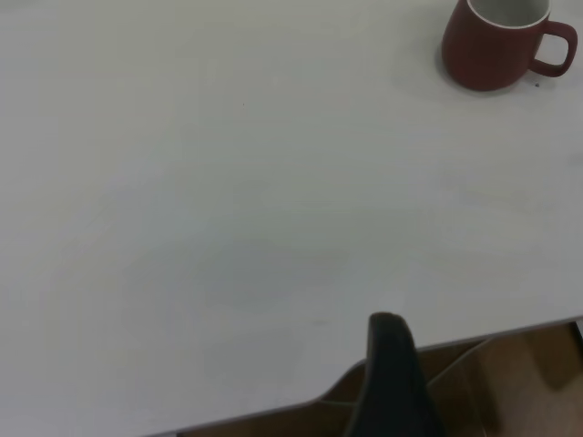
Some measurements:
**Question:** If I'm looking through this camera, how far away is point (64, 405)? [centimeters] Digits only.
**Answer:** 43.8

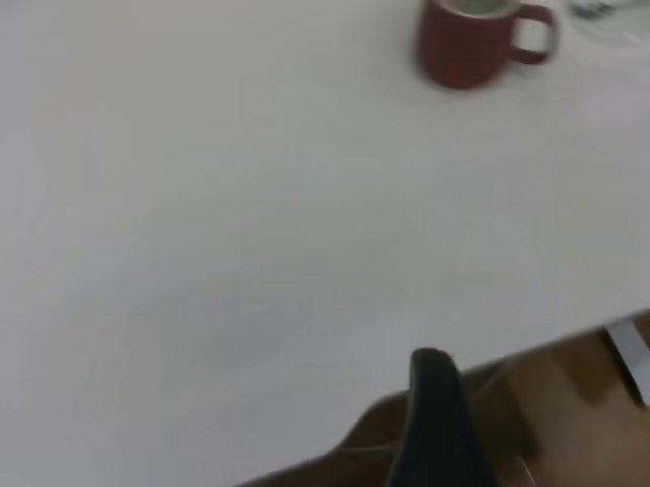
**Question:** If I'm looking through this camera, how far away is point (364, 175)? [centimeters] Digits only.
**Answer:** 53.6

